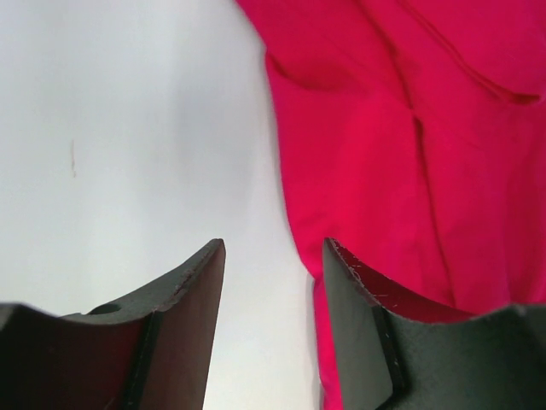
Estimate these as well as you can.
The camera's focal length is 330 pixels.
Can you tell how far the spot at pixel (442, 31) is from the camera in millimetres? 192 mm
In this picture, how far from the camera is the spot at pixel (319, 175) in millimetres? 222 mm
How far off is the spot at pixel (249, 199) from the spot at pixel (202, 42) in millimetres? 104 mm
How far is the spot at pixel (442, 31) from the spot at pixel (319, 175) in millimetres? 112 mm
